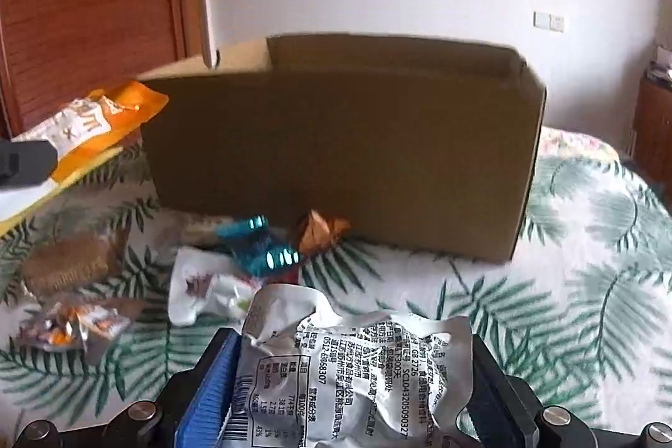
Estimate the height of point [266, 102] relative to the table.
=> 9.8cm
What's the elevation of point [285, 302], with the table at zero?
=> 8.0cm
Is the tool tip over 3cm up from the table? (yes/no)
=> yes
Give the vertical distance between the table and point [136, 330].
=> 0.0cm
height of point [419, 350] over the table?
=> 7.9cm
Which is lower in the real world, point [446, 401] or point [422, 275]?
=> point [422, 275]
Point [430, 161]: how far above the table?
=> 6.8cm
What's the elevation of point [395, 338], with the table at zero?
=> 8.0cm
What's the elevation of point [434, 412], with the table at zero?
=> 7.6cm
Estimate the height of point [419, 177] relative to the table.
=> 5.6cm
